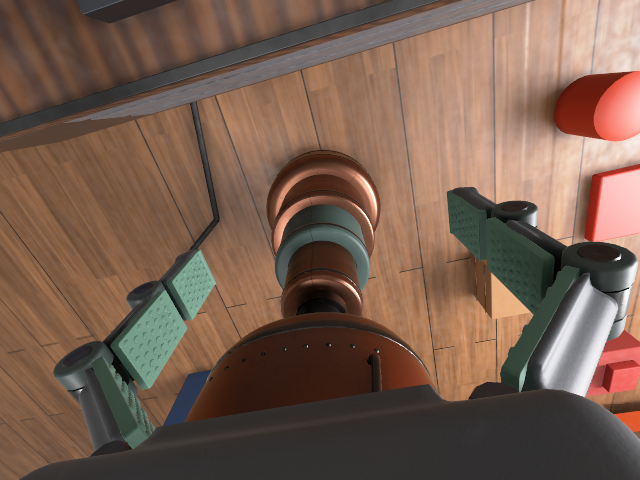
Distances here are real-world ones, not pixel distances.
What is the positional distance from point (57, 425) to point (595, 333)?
133.16 inches

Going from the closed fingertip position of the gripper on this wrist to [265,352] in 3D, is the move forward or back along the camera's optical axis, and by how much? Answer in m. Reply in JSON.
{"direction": "forward", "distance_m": 0.234}

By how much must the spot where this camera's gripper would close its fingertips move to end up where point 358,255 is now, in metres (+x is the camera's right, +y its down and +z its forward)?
(0.112, 0.046, 0.723)

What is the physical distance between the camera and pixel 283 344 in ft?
1.348

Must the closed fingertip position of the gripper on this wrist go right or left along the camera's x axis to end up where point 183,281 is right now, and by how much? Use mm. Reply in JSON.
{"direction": "left", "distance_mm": 70}

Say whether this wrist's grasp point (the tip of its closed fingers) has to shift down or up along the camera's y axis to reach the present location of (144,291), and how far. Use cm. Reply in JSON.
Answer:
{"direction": "down", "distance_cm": 2.3}

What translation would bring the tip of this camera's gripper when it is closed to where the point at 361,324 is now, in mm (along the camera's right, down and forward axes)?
(60, 125, 276)

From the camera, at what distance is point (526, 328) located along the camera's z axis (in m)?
0.070

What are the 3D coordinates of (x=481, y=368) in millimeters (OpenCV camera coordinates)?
(1068, 850, 1998)

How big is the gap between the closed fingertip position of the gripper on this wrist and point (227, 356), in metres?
0.366

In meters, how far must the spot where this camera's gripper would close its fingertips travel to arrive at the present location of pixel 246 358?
0.308

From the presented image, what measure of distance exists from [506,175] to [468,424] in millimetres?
1691

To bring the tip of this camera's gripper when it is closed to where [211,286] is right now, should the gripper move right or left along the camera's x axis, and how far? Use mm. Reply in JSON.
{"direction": "left", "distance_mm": 65}

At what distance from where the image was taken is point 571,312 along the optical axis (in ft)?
0.237

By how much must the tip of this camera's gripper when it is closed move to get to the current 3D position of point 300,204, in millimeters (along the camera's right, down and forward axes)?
(-68, -122, 864)

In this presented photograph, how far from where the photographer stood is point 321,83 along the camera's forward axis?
1.291 metres

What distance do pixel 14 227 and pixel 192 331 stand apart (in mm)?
1084

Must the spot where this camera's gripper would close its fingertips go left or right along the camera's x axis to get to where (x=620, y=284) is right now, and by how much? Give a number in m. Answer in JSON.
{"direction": "right", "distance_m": 0.078}

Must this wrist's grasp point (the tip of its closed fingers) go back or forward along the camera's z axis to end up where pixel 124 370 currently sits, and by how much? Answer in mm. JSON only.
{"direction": "back", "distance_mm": 55}

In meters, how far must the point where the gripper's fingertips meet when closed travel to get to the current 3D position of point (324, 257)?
0.619
